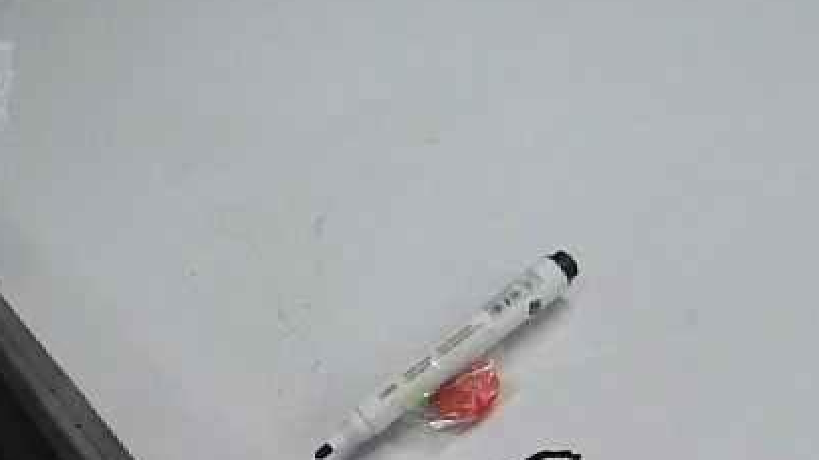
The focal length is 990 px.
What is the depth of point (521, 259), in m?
0.436
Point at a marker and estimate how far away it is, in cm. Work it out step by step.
Position in the image: (541, 283)
Opposite edges: (321, 459), (572, 260)
Span in pixels = sqrt((572 - 321)^2 + (459 - 260)^2) = 320 px
Physical span ≈ 13.4 cm
Distance = focal length * physical span / span in pixels = 990 * 13.4 / 320 = 41.5 cm
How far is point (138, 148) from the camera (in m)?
0.604
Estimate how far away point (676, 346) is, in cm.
38.1
